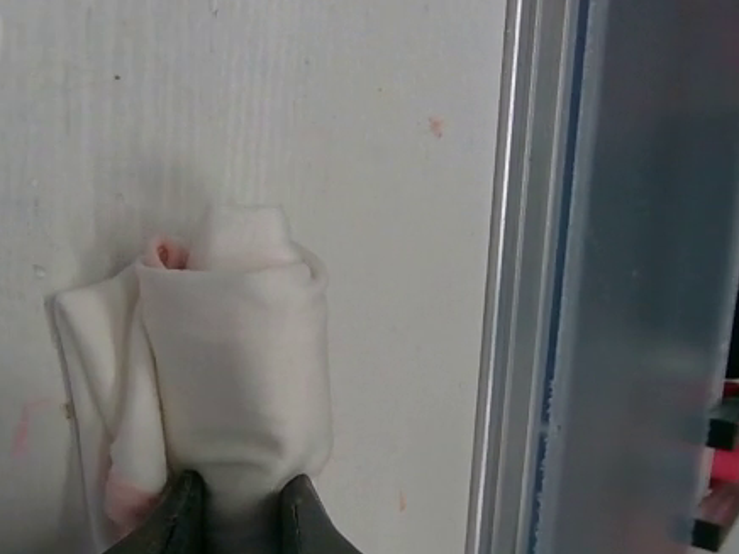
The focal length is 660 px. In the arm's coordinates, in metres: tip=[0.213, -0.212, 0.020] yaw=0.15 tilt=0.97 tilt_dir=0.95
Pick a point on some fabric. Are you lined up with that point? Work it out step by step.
Fabric: at (194, 353)
Where the gripper would land if lowered vertically: (196, 466)
Offset right in the image ~ -0.017 m
Offset up in the image ~ 0.033 m
Image right, in the arm's axes = (cos(yaw), sin(yaw)) = (cos(0.15), sin(0.15)) = (0.989, 0.149)
Image up, in the arm's axes = (-sin(yaw), cos(yaw)) = (-0.149, 0.989)
Move = offset right * image right + offset up * image up = -0.017 * (0.989, 0.149) + 0.033 * (-0.149, 0.989) = (-0.022, 0.030) m
New position = tip + move = (0.213, -0.212) + (-0.022, 0.030) = (0.191, -0.182) m
Distance to move = sqrt((-0.022)**2 + 0.030**2) = 0.037 m
Lined up (within 0.02 m)? 0.037 >= 0.02, so no
